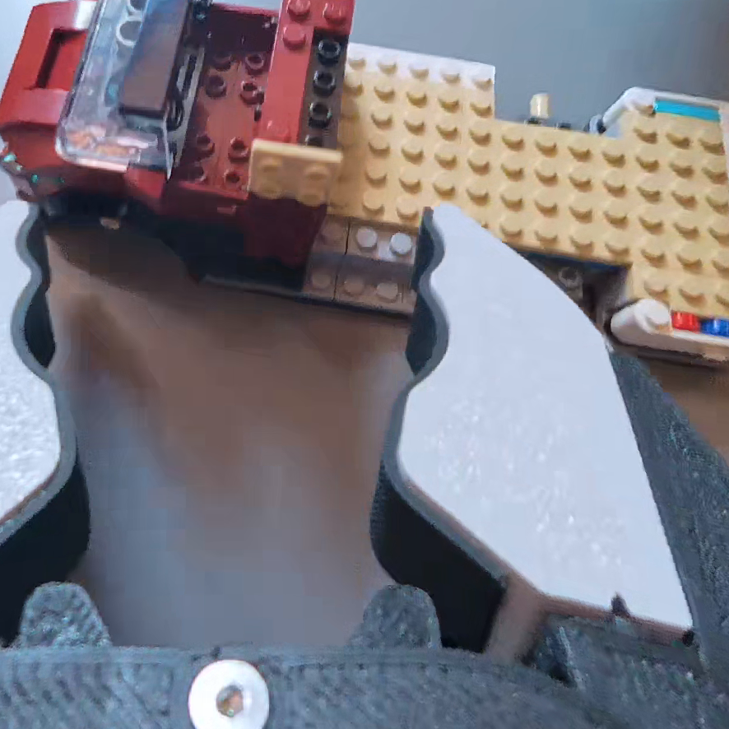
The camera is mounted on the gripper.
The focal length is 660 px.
**Question:** What distance is the surface at (x=483, y=631) from the camera at?
**Answer:** Roughly 0.076 m.

**Question:** Say which is more distant from the camera: the surface at (x=607, y=675) or the red truck seen at (x=171, y=118).
**Answer:** The red truck seen at (x=171, y=118).

**Question:** Tell me the distance from the viewpoint to the surface at (x=692, y=402).
**Answer:** Roughly 0.183 m.

**Question:** Measure how much further back the surface at (x=234, y=449) is relative to the surface at (x=136, y=148).
**Answer:** Roughly 0.037 m.

**Question:** For the log: distance between the surface at (x=692, y=402) and the red truck seen at (x=171, y=118)?
**Answer:** Roughly 0.141 m.

**Question:** How far off is the surface at (x=537, y=419) from whoever took this picture?
**Answer:** Roughly 0.087 m.

**Question:** How much is the distance from the surface at (x=234, y=449) to the surface at (x=632, y=172)?
**Answer:** Roughly 0.116 m.

**Question:** How far away does the surface at (x=632, y=172) sit from the point where this was shot?
**Answer:** Roughly 0.170 m.

